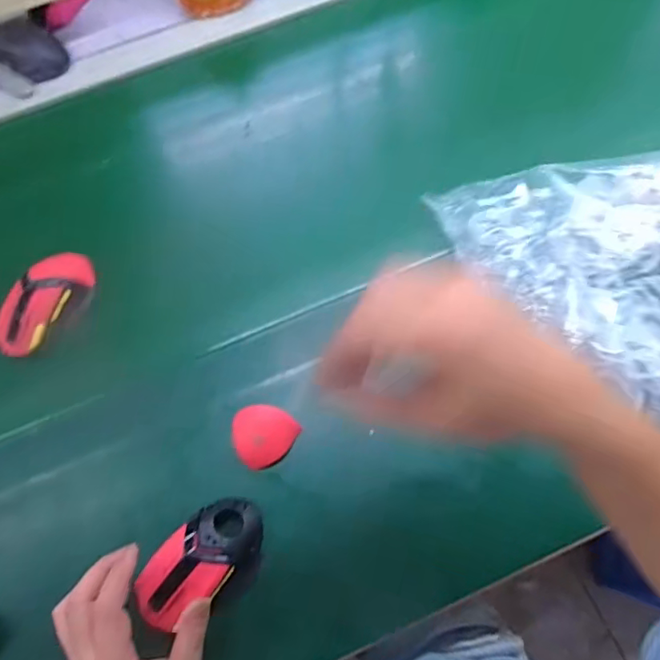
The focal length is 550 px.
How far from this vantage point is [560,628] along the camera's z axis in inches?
39.65

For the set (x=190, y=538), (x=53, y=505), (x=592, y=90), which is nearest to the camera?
(x=190, y=538)

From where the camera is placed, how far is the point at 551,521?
494 millimetres

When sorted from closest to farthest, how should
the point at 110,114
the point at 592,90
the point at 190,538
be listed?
the point at 190,538 → the point at 110,114 → the point at 592,90

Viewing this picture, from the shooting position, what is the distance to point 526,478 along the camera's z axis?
49.5 centimetres

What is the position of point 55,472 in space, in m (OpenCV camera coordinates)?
(-0.276, 0.144, 0.555)

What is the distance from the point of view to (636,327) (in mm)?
529

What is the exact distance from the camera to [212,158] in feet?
2.183

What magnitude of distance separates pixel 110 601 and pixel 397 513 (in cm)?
24.4

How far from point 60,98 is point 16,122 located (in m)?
0.061

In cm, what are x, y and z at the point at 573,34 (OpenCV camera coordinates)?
(34.3, -41.7, 77.8)

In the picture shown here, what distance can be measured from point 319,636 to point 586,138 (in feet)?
2.494

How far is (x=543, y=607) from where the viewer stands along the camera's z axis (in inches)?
40.46

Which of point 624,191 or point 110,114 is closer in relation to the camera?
point 624,191

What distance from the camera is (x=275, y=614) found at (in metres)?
0.483

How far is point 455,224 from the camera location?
0.580m

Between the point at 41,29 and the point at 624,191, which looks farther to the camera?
the point at 41,29

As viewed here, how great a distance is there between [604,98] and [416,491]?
0.650m

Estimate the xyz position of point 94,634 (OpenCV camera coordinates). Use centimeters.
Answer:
(-16.9, 21.9, 39.6)

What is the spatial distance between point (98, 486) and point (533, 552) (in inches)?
16.66

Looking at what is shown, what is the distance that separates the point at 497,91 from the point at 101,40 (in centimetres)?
55.2

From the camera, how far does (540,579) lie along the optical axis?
3.426ft
